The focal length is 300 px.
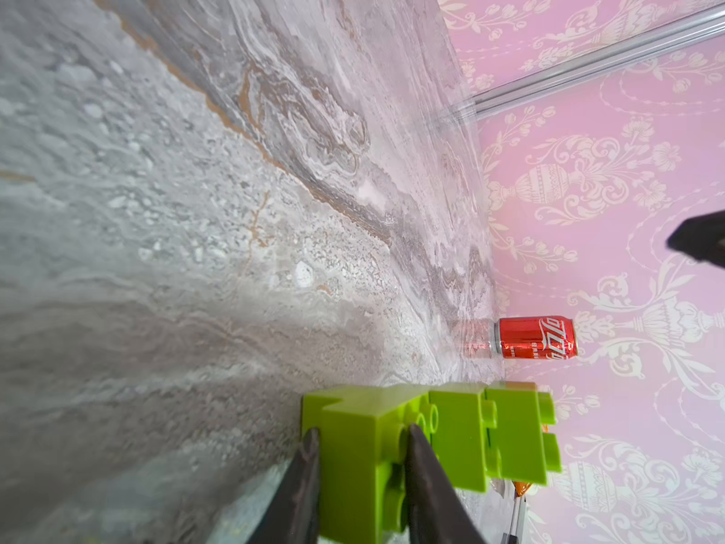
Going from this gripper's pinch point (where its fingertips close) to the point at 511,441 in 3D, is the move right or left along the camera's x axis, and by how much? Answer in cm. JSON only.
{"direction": "right", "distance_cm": 5.8}

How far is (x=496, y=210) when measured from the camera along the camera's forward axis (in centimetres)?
69.0

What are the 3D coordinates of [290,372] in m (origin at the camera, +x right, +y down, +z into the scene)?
(-0.027, 0.035, 0.114)

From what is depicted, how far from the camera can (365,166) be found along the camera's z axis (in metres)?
0.184

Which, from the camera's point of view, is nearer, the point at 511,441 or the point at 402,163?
the point at 511,441

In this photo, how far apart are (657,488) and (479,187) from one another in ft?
1.906

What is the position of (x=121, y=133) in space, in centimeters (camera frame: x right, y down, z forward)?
(-5.9, -3.2, 7.5)

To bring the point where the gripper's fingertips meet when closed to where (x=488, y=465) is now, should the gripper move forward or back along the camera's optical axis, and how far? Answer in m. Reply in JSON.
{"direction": "forward", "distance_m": 0.024}

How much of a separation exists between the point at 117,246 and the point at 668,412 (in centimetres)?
77.8

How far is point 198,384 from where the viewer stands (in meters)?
0.085

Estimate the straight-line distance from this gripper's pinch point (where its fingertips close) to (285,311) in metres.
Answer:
0.050

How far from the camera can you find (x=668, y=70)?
55.3cm

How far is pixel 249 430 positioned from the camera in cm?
9.7

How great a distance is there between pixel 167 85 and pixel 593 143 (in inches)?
29.92

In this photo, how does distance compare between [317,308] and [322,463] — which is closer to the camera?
[322,463]

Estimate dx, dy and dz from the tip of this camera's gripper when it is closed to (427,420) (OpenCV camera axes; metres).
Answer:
(0.023, 0.001, 0.015)

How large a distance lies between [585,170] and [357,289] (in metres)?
0.668

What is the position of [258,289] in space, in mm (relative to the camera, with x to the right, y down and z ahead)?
(-36, 6, 105)

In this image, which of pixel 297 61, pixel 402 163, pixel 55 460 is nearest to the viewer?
pixel 55 460

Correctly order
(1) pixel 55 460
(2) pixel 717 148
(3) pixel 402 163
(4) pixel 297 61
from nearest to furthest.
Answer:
(1) pixel 55 460 → (4) pixel 297 61 → (3) pixel 402 163 → (2) pixel 717 148

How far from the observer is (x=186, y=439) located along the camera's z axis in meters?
0.081

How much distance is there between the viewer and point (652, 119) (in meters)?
0.561

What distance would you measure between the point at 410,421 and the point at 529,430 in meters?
0.055

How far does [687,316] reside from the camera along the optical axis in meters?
0.523

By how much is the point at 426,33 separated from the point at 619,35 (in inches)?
18.75

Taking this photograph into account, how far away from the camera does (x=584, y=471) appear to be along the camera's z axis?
58.1 cm

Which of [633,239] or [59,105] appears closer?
[59,105]
